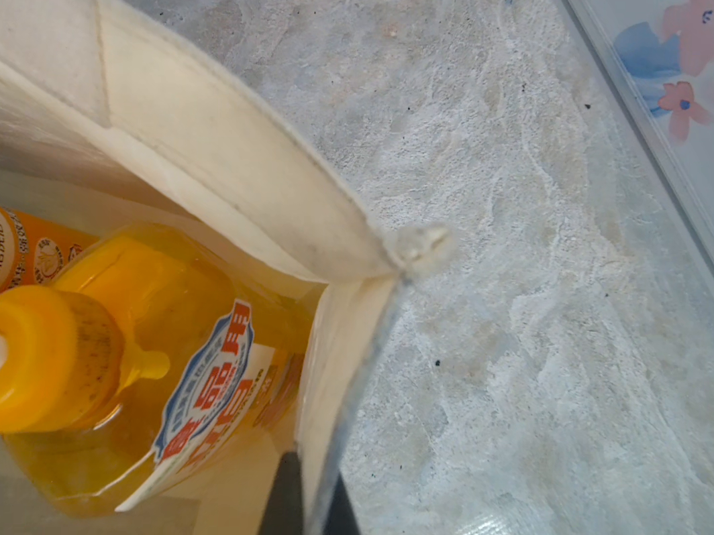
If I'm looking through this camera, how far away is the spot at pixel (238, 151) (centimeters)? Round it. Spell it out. Nine centimetres.
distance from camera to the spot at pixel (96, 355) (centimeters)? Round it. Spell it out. Thirteen centimetres.
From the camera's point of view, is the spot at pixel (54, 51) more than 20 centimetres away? Nope.
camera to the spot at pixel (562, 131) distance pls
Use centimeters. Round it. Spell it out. Thirty-six centimetres.
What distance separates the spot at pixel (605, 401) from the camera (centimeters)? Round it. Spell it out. Thirty-five centimetres.
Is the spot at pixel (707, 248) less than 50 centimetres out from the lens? Yep.
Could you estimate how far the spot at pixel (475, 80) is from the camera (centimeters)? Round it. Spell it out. Thirty-six centimetres.
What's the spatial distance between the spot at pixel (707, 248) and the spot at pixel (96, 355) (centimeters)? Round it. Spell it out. Forty-six centimetres.
